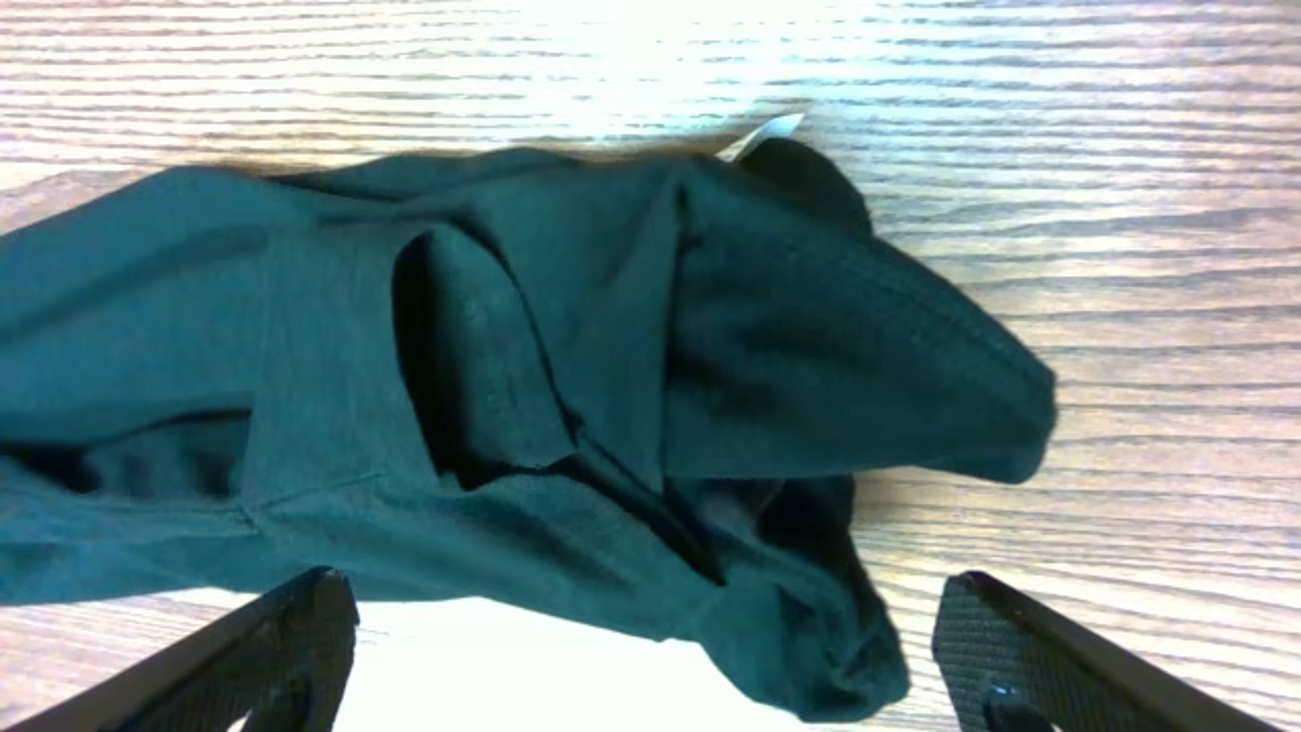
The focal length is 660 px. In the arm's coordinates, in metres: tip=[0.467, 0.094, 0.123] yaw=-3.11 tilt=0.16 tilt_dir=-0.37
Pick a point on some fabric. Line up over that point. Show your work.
Fabric: pixel (517, 377)
Spot straight below the gripper: (694, 375)
Gap right in the image ≈ -0.050 m
Gap up in the image ≈ -0.004 m
Image right, in the arm's axes = (cos(yaw), sin(yaw)) = (cos(-3.11), sin(-3.11)) = (-1.000, -0.032)
Image up, in the arm's axes = (-sin(yaw), cos(yaw)) = (0.032, -1.000)
Move = gap right × image right + gap up × image up = -0.050 × (-1.000, -0.032) + (-0.004) × (0.032, -1.000) = (0.050, 0.006) m
Target = tip + move = (0.467, 0.094) + (0.050, 0.006) = (0.517, 0.100) m
Distance to move = √(0.050² + 0.006²) = 0.050 m
Lined up to begin with (within 0.02 m)? 0.050 ≥ 0.02, so no
